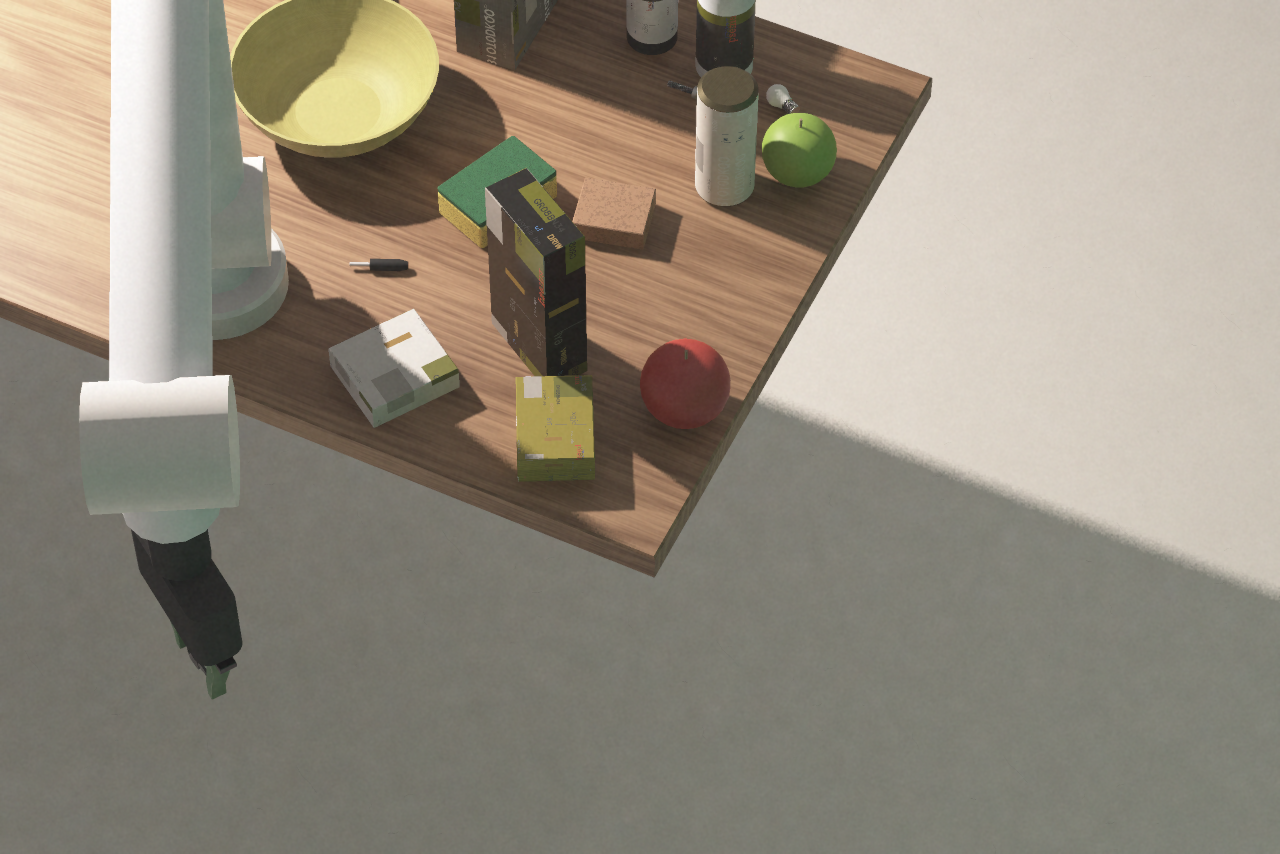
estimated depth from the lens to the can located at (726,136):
2.99 m
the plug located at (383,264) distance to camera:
3.02 m
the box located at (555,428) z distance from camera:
2.89 m
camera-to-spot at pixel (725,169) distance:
3.03 m
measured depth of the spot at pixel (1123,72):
4.22 m
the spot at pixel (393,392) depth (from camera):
2.92 m
